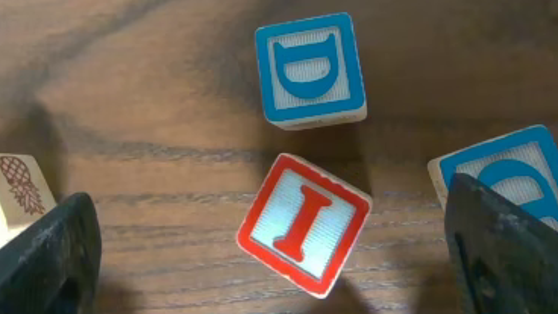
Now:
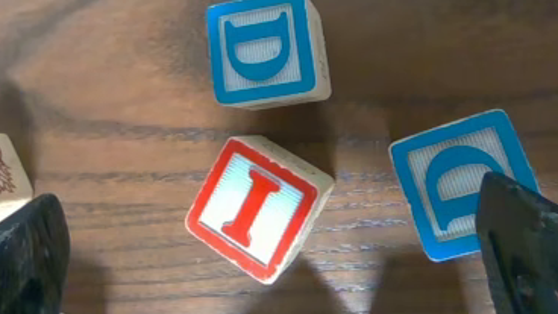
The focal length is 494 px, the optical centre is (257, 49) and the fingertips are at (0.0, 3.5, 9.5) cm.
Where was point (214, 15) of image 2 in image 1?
[263, 37]
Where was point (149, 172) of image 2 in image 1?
[183, 193]
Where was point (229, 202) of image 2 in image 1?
[281, 218]
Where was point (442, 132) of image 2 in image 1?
[487, 147]
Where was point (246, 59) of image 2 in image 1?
[295, 78]
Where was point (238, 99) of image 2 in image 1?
[286, 117]
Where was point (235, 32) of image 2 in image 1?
[285, 53]
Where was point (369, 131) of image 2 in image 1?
[405, 150]
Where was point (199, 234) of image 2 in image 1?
[250, 249]
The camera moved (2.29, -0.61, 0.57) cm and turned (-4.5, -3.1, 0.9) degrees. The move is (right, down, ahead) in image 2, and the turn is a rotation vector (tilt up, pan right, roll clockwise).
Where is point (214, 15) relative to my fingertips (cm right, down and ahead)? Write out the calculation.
Same point in image 1: (263, 37)
Lens distortion: small
Without the rotation = (263, 37) rotated by (4.5, 3.1, -0.9) degrees = (289, -2)
Shift in x = 289 - 214 = 75 px
Pixels from centre = 289 - 257 = 32 px
Depth = (focal length × move right - pixels from centre × move ahead) / shift = (494 × 2.29 - 32 × 0.57) / 75 = (1131.26 - 18.24) / 75 = 1113.02 / 75 = 14.8 cm
Right of the camera = (x - centre x) × depth / focal length = (214 - 257) × 14.8 / 494 = -1.3 cm
Down from the camera = (y - centre y) × depth / focal length = (15 - 49) × 14.8 / 494 = -1.0 cm
From the fingertips = (right, down, depth) - fingertips = (-1.3, -1.0, 14.8) - (0.0, 3.5, 9.5) = (-1.3, -4.5, 5.3) cm
Between the fingers? no
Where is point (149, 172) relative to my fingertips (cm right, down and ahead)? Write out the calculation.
Same point in image 1: (183, 193)
Lens distortion: small
Without the rotation = (183, 193) rotated by (4.5, 3.1, -0.9) degrees = (213, 152)
Shift in x = 213 - 149 = 64 px
Pixels from centre = 213 - 257 = -44 px
Depth = (focal length × move right - pixels from centre × move ahead) / shift = (494 × 2.29 - (-44) × 0.57) / 64 = (1131.26 - (-25.08)) / 64 = 1156.34 / 64 = 18.1 cm
Right of the camera = (x - centre x) × depth / focal length = (149 - 257) × 18.1 / 494 = -4.0 cm
Down from the camera = (y - centre y) × depth / focal length = (172 - 49) × 18.1 / 494 = 4.5 cm
From the fingertips = (right, down, depth) - fingertips = (-4.0, 4.5, 18.1) - (0.0, 3.5, 9.5) = (-4.0, 1.0, 8.6) cm
Between the fingers? no
